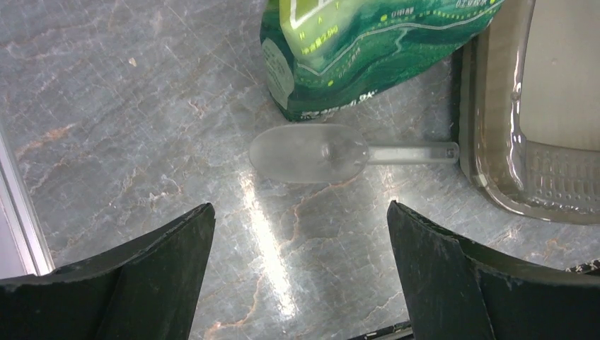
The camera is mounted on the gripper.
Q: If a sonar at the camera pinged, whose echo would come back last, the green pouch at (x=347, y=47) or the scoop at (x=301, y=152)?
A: The scoop.
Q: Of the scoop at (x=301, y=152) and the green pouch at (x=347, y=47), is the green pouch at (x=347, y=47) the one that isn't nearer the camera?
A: No.
